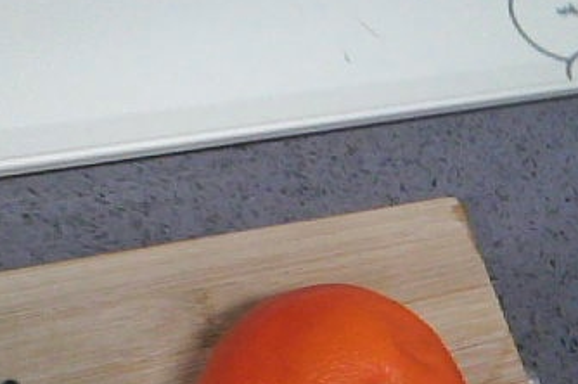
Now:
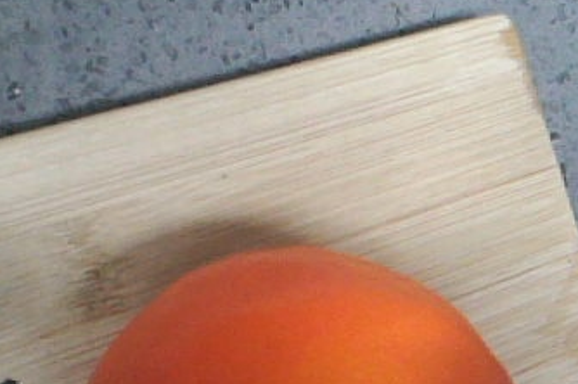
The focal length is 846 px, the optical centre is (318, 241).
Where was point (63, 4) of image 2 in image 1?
[196, 185]
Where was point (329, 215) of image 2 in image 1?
hidden
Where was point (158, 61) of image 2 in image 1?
[247, 218]
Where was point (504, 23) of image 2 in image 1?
[454, 202]
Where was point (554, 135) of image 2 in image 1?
[494, 277]
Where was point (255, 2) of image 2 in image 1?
[305, 190]
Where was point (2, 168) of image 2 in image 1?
[163, 259]
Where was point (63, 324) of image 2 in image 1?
[190, 347]
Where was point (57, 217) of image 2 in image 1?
[190, 287]
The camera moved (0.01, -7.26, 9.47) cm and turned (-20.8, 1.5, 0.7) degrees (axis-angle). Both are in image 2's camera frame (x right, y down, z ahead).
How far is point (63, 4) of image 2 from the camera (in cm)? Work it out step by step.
Same point in image 1: (196, 185)
Lens distortion: small
With the camera's turn undone = (196, 185) rotated by (20.8, -1.5, -0.7) degrees = (157, -145)
Disparity in y = -145 − 4 = -149 px
Pixels from centre = -145 − 241 = -386 px
Depth = (focal length × move down − pixels from centre × move ahead) / disparity = (846 × (-7.26) − (-386) × 9.47) / (-149) = (-6141.96 − (-3655.42)) / (-149) = -2486.54 / (-149) = 16.7 cm
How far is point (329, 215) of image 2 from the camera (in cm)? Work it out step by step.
Same point in image 1: hidden, so can't triangulate
Depth ≈ 16.3 cm
